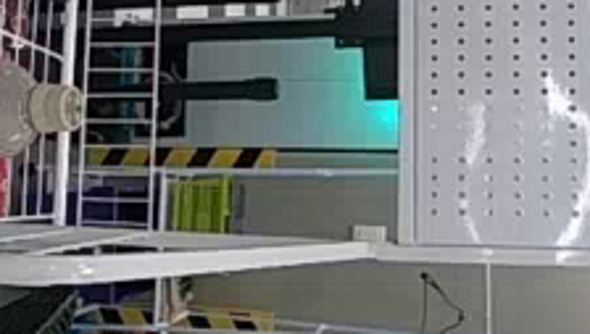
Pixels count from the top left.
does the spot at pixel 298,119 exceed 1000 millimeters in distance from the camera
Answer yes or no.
yes
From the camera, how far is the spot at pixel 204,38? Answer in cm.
133.9 centimeters
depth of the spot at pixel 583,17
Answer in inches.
20.2 inches
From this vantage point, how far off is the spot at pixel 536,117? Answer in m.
0.516 meters
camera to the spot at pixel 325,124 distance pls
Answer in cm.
197.2 centimeters
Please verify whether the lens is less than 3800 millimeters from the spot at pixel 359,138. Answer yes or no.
yes
